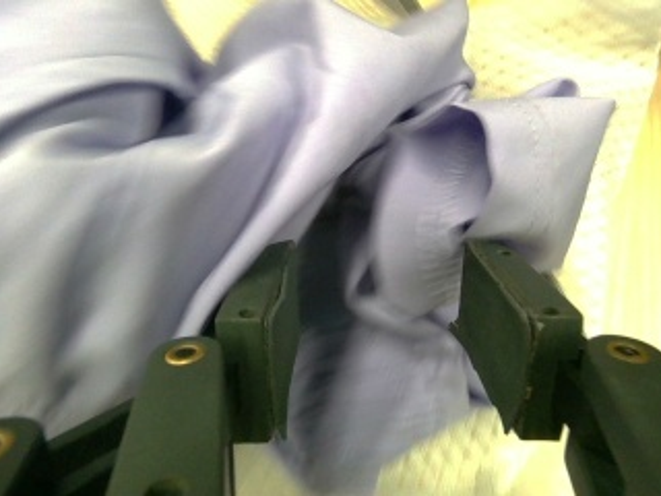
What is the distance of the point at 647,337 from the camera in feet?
0.591

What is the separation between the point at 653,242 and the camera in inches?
8.01

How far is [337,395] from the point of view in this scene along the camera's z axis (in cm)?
15.6

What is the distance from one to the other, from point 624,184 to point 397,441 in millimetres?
171

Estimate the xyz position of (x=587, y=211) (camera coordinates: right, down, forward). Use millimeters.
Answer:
(123, -17, 212)

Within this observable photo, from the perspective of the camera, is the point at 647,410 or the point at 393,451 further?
the point at 393,451

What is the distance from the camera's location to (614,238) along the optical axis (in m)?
0.204

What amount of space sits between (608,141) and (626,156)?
1.2 cm

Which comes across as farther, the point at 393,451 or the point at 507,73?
the point at 507,73

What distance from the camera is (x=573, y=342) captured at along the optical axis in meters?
0.072

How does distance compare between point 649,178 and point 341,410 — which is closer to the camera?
point 341,410

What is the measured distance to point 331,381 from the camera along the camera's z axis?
158 millimetres

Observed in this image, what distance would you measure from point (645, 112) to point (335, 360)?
0.226m

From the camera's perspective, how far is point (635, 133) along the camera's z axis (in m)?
0.238

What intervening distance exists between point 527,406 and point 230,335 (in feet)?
0.169

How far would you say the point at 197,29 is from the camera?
0.906ft

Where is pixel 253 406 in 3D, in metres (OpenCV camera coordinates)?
(-0.013, 0.027, 0.076)

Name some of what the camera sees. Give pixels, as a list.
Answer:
- lilac garment (416, 249)
